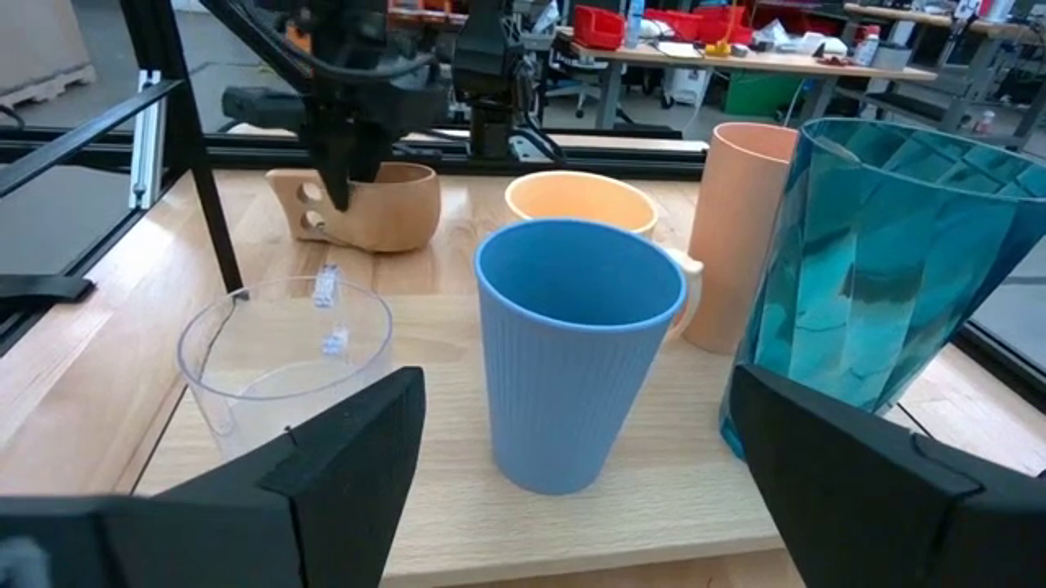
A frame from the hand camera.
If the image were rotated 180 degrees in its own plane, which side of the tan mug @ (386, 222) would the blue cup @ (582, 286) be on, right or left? Left.
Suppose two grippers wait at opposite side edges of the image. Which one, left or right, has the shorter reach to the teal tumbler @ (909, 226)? Right.
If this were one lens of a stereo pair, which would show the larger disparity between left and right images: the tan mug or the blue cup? The blue cup.
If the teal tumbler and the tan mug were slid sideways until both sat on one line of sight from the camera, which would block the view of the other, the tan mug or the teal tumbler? The teal tumbler.
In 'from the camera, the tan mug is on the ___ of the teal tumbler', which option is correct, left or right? Left.
